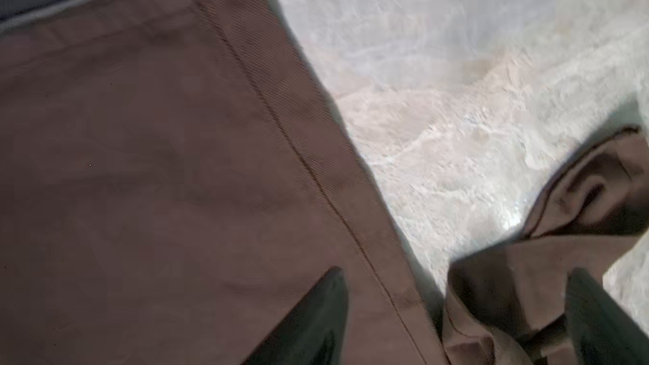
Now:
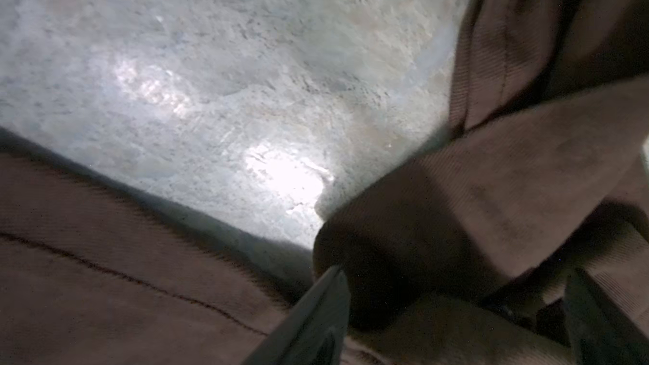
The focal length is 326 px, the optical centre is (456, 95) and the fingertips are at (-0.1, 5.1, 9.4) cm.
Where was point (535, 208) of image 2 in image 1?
[554, 290]
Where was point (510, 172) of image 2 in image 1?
[547, 265]
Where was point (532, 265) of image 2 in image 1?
[544, 324]
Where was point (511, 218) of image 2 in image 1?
[541, 291]
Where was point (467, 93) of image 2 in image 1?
[538, 220]
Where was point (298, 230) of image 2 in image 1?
[436, 265]
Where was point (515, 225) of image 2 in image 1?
[542, 296]
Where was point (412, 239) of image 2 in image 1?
[485, 288]
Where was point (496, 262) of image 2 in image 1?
[527, 316]
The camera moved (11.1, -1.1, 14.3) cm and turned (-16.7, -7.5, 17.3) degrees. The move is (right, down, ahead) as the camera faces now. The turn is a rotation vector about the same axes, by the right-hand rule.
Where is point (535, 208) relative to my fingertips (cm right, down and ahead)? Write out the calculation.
Same point in image 1: (554, 290)
Lens distortion: small
With the camera's turn undone = (554, 290) rotated by (16.7, 7.5, -17.3) degrees = (627, 145)
Parallax in x = 627 - 535 = 92 px
Pixels from centre = 627 - 456 = 171 px
Depth = (focal length * move right - pixels from centre * move ahead) / parallax = (326 * 11.1 - 171 * 14.3) / 92 = (3618.6 - 2445.3) / 92 = 1173.3 / 92 = 12.8 cm
Right of the camera ~ 3.1 cm
Down from the camera ~ 4.1 cm
From the fingertips = (right, down, depth) - fingertips = (3.1, 4.1, 12.8) - (-0.1, 5.1, 9.4) = (3.2, -1.0, 3.4) cm
Between the fingers? no
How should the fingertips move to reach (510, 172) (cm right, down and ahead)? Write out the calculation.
Same point in image 1: (547, 265)
Lens distortion: small
With the camera's turn undone = (547, 265) rotated by (16.7, 7.5, -17.3) degrees = (616, 126)
Parallax in x = 616 - 510 = 106 px
Pixels from centre = 616 - 456 = 160 px
Depth = (focal length * move right - pixels from centre * move ahead) / parallax = (326 * 11.1 - 160 * 14.3) / 106 = (3618.6 - 2288) / 106 = 1330.6 / 106 = 12.6 cm
Right of the camera ~ 2.1 cm
Down from the camera ~ 2.8 cm
From the fingertips = (right, down, depth) - fingertips = (2.1, 2.8, 12.6) - (-0.1, 5.1, 9.4) = (2.2, -2.3, 3.2) cm
Between the fingers? no
